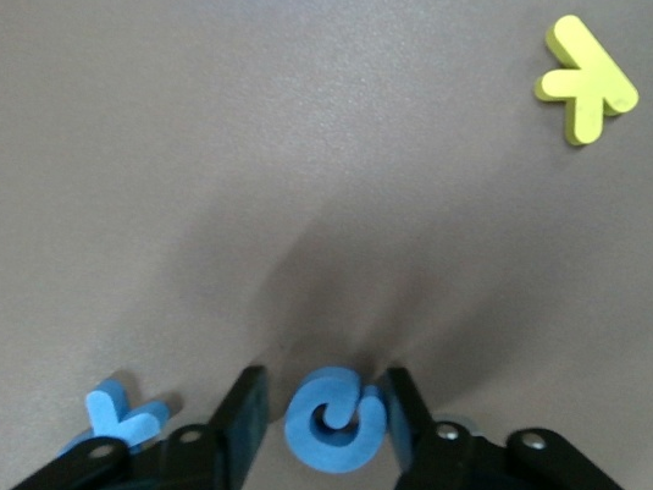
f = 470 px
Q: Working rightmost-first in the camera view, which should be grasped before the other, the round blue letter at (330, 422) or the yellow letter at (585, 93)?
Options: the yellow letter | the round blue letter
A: the yellow letter
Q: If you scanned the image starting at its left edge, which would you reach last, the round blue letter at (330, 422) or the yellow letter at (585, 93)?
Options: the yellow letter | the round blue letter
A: the yellow letter
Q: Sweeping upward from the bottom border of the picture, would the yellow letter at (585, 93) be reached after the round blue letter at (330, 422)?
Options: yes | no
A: yes
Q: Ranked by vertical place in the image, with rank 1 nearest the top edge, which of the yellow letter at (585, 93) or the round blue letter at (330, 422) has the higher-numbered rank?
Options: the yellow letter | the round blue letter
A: the round blue letter
